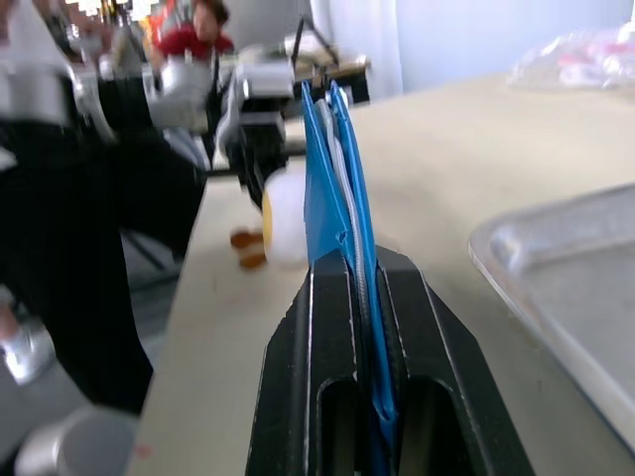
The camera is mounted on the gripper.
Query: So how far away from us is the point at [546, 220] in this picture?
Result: about 25.0 cm
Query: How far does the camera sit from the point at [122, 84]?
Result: about 36.6 cm
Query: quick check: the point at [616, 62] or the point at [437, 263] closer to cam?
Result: the point at [437, 263]
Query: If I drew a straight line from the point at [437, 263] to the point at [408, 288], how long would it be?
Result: about 19.2 cm
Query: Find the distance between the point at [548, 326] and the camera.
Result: about 19.1 cm
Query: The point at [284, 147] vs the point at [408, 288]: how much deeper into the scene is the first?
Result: about 24.9 cm
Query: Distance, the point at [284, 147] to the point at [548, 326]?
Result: about 22.3 cm
